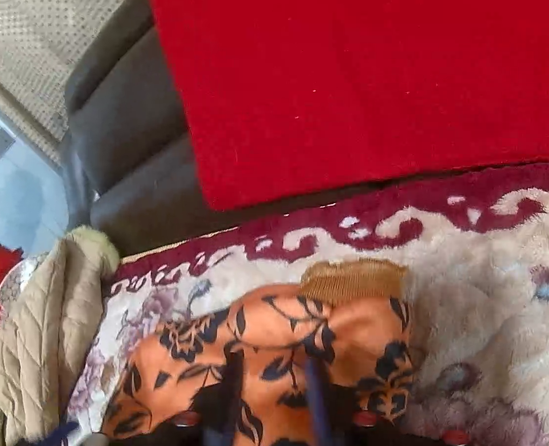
Can you tell how far the spot at (x=174, y=269) is from the camera? Measure in millimeters. Number only.
433
Work out how much farther the spot at (x=82, y=133) lies from the camera than the spot at (x=133, y=122) does. Measure in millimeters. Number only.
118
Give an estimate of the distance between the spot at (x=82, y=133) and the spot at (x=303, y=311). Measure in millimeters. Number only.
796
What's the distance to the spot at (x=465, y=153) from the camera position? Measure in millimeters. Number only.
277
Which is nearer to us in this shot, the spot at (x=303, y=311) or the spot at (x=117, y=257)?
spot at (x=303, y=311)
Between the spot at (x=117, y=257) and the spot at (x=174, y=269), what's the distance? Measure in millimeters. Number only.
250
